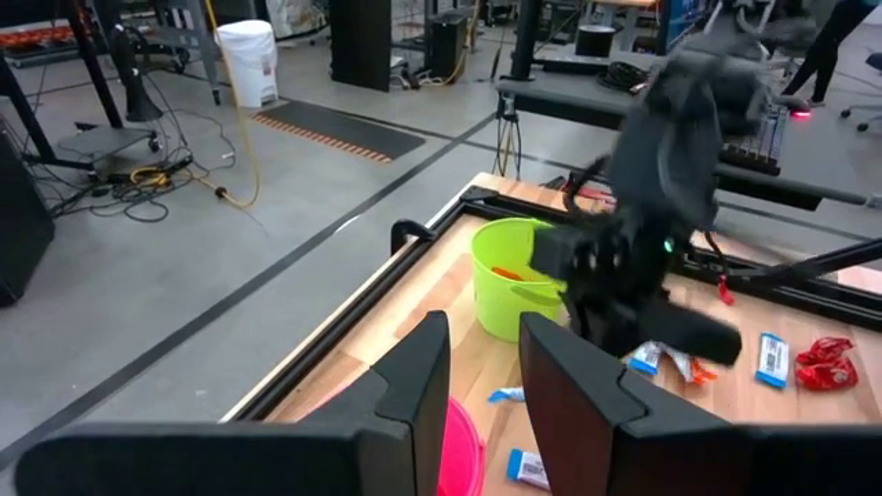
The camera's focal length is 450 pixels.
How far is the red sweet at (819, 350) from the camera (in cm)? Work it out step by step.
Real size ≈ 7.3 cm
Edges: (798, 354), (851, 345)
Size in the image = sqrt((851 - 798)^2 + (354 - 345)^2) = 54 px
Depth = focal length * real size / size in the image = 450 * 7.3 / 54 = 60.8 cm
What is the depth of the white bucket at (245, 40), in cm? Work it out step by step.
Real size ≈ 38.6 cm
Edges: (229, 68), (276, 58)
Size in the image = sqrt((276 - 229)^2 + (68 - 58)^2) = 48 px
Depth = focal length * real size / size in the image = 450 * 38.6 / 48 = 361.9 cm
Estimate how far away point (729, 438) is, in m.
0.039
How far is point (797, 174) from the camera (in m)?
0.899
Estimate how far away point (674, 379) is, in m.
0.553
